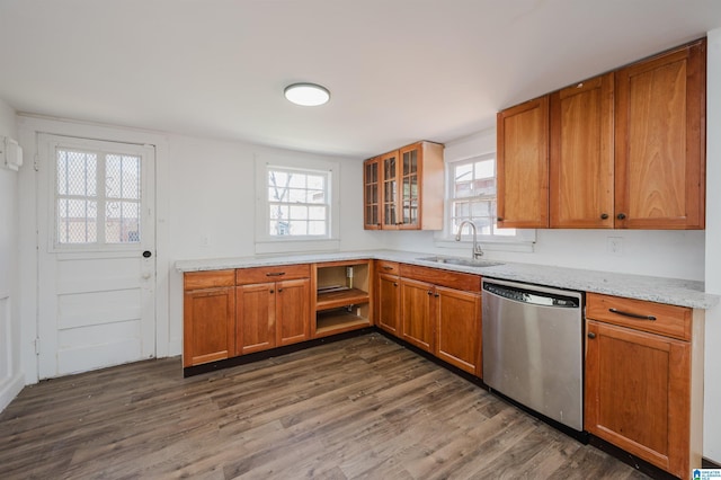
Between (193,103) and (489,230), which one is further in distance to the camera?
(489,230)

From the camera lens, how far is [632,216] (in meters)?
1.83

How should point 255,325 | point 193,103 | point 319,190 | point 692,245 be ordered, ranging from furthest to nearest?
1. point 319,190
2. point 255,325
3. point 193,103
4. point 692,245

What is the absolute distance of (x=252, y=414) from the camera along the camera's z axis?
2.13m

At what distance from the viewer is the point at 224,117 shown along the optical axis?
2660mm

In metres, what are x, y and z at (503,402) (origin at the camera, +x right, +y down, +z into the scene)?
(1.07, 1.23, 2.28)

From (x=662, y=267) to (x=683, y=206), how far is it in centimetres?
59

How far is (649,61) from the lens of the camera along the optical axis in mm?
1743

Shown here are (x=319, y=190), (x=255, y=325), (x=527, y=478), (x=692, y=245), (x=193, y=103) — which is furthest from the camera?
(x=319, y=190)

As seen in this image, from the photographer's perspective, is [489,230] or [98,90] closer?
[98,90]

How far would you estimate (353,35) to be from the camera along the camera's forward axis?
5.07 ft

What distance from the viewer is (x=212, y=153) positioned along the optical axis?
3.31m

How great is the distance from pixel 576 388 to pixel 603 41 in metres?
1.97

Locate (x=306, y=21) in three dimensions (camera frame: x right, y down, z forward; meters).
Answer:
(-0.25, -1.04, 1.44)

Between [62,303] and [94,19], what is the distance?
8.16ft

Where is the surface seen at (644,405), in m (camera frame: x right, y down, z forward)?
(1.51, 0.88, 1.61)

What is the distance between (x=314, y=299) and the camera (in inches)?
130

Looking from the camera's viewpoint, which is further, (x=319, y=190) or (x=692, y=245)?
(x=319, y=190)

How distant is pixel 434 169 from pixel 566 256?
1.60m

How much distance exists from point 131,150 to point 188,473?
279 centimetres

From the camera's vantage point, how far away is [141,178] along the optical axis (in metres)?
2.96

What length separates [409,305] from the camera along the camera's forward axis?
3.17 meters

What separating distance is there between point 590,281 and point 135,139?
396 cm
